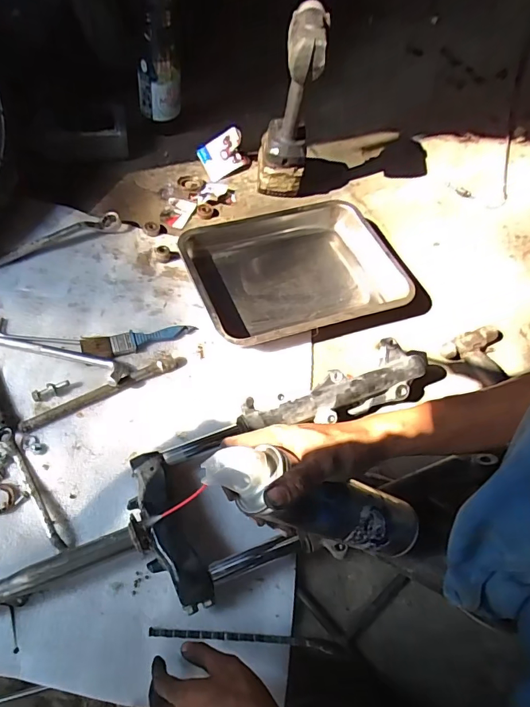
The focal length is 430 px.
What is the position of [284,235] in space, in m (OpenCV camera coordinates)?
(0.021, -0.201, 0.853)

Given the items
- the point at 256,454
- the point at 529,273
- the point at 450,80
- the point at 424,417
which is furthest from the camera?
the point at 450,80

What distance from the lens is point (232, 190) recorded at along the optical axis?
3.006ft

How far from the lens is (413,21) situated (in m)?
1.250

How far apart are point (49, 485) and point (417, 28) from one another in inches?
51.68

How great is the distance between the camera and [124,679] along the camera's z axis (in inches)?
16.19

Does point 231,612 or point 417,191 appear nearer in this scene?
point 231,612

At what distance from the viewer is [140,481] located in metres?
0.502

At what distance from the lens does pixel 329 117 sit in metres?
1.059

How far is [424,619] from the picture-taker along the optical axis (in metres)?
0.522

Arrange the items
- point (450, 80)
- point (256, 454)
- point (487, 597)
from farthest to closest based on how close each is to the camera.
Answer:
point (450, 80), point (487, 597), point (256, 454)

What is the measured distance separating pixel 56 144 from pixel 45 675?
2.935 ft

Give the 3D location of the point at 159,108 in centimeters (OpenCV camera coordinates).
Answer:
(-22.8, -47.3, 92.7)

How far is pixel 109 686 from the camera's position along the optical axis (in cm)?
40.3

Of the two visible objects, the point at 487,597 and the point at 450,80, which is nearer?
the point at 487,597

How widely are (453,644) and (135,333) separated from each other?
609 mm

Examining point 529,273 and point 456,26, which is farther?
point 456,26

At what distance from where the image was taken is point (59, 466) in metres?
0.544

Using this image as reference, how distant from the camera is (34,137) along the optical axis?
0.816 meters

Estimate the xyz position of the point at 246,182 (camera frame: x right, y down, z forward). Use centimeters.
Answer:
(-5.3, -32.7, 93.8)

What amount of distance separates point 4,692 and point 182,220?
31.29 inches

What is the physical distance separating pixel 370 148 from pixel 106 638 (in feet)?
3.482

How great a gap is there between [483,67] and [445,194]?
16.44 inches
